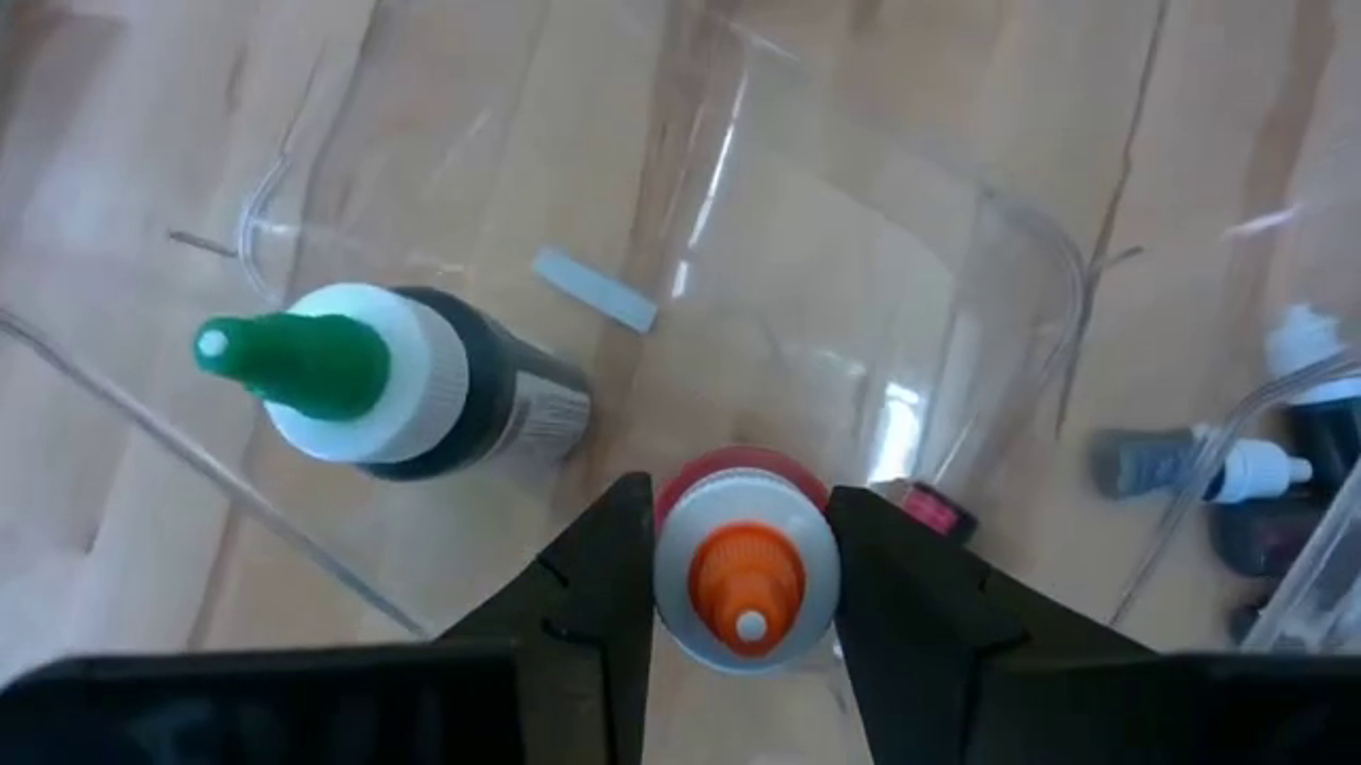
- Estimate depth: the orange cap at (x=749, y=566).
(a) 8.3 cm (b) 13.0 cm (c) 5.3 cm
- (a) 8.3 cm
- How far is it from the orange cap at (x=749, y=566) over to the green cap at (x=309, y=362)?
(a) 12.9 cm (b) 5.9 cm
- (b) 5.9 cm
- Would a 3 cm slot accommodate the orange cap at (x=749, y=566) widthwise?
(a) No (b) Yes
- (b) Yes
